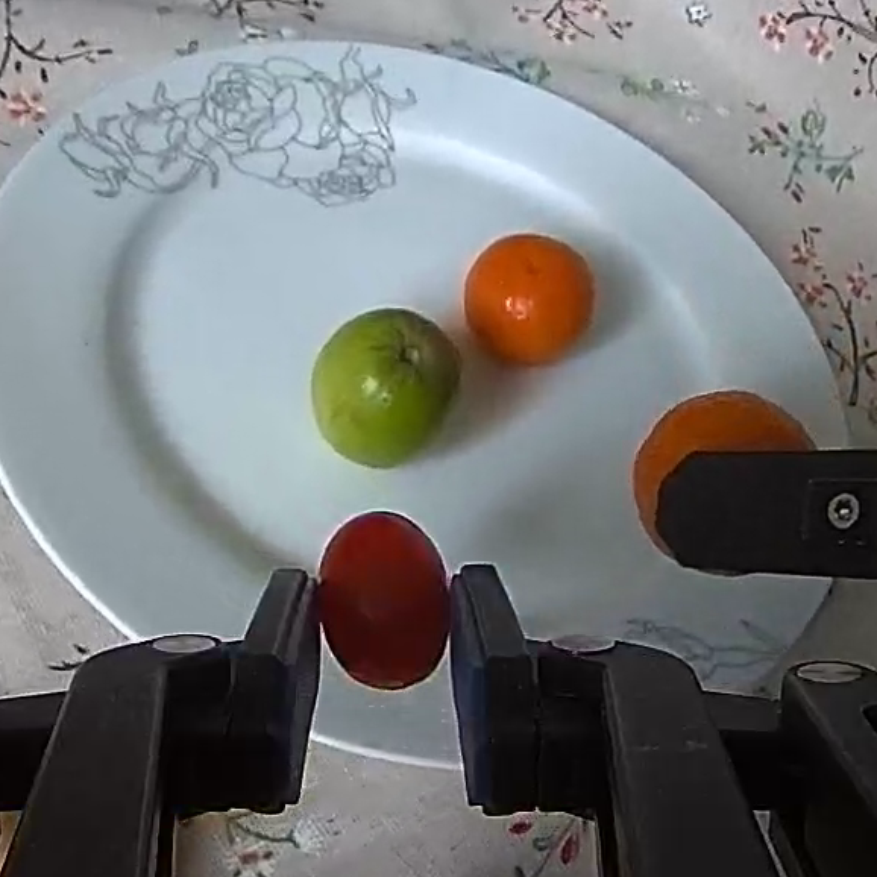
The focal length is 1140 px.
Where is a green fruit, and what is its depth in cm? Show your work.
Position in the image: (387, 374)
Opposite edges: (345, 457), (417, 315)
Size in the image = sqrt((417 - 345)^2 + (457 - 315)^2) = 159 px
Actual size: about 3.1 cm
Depth = focal length * actual size / size in the image = 1140 * 3.1 / 159 = 22.2 cm
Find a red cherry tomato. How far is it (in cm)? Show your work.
Position in the image: (378, 578)
Opposite edges: (383, 513), (383, 688)
Size in the image = 688 - 513 = 175 px
Actual size: about 2.4 cm
Depth = focal length * actual size / size in the image = 1140 * 2.4 / 175 = 15.6 cm
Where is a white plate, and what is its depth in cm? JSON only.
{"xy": [167, 264], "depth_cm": 25.3}
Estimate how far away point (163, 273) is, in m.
0.250
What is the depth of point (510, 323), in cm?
24.7
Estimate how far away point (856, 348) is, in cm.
30.4
